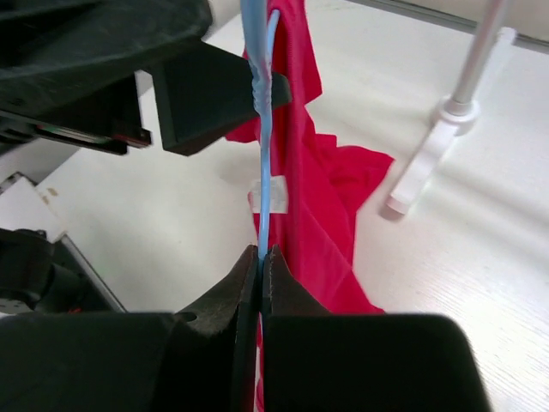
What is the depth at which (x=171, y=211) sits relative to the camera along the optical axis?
529 millimetres

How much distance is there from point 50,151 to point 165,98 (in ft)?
2.086

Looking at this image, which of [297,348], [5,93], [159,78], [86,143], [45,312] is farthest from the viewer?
[45,312]

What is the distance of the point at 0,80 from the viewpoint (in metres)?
0.103

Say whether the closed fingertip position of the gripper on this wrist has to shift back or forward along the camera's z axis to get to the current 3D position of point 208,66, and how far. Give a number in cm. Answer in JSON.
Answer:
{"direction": "forward", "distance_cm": 2.3}

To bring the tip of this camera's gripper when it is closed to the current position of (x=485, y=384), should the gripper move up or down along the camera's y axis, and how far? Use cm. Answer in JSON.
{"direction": "down", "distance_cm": 15.8}

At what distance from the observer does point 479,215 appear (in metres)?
0.420

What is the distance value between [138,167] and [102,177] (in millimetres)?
71

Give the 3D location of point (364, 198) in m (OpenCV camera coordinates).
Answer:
(0.116, -0.013, 0.449)

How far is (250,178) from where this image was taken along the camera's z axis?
52.7cm

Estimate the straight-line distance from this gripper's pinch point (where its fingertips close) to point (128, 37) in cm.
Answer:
9.4

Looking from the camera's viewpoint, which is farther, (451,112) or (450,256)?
(451,112)

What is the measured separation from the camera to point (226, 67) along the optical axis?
0.168 metres

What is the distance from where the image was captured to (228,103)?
16.8cm

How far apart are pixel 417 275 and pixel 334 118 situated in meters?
0.277

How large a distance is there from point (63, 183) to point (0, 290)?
0.302m

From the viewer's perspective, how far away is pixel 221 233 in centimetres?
48.9

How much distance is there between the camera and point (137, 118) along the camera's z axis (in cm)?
19.4

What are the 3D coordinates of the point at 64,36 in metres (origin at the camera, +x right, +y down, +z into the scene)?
(-0.070, -0.057, 0.111)

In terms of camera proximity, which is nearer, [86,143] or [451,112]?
[86,143]

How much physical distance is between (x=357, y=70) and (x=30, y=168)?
2.164 feet

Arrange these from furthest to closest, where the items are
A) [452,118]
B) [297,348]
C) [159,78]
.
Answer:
[452,118]
[159,78]
[297,348]

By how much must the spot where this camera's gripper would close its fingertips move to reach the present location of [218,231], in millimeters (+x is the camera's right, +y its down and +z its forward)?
(-79, 14, 344)

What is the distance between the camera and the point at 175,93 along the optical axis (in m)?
0.180

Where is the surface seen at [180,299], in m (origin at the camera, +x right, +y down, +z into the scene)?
(-0.128, 0.122, 0.454)

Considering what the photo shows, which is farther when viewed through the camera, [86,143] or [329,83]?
[329,83]

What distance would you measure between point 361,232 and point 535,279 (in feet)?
0.645
